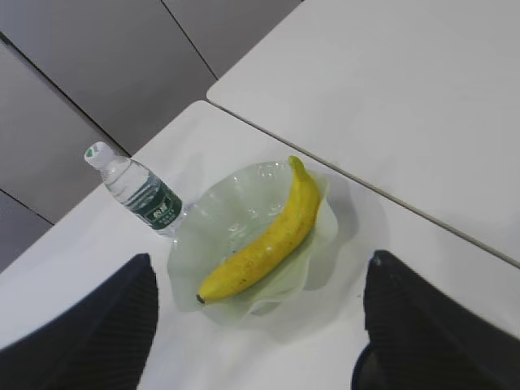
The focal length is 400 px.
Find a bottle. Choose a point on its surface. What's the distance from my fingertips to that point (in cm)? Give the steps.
Where the fingertips would meet: pixel (258, 263), depth ≈ 12.1 cm
Bottle: pixel (134, 186), depth ≈ 54.4 cm
Forward = object depth - fingertip depth = 54.4 - 12.1 = 42.3 cm
Right of the fingertips ≈ -17.2 cm
Down from the fingertips ≈ -1.6 cm
Total distance = √(forward² + right² + down²) = √(42.3² + (-17.2)² + (-1.6)²) = 45.7 cm
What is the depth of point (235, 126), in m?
0.736
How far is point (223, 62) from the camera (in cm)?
147.5
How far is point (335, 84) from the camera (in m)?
0.676
